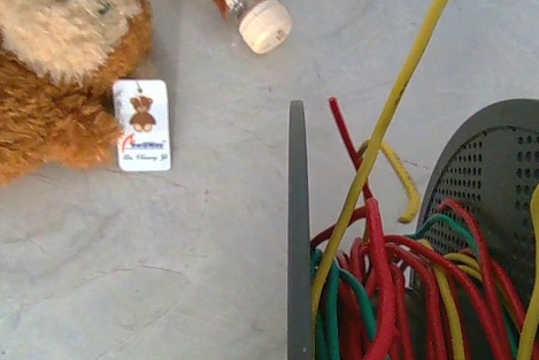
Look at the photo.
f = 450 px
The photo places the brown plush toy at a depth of 21.3 centimeters.
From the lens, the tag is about 27.4 centimeters away.
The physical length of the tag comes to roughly 5.5 centimeters.
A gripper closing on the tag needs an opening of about 2.8 centimeters.
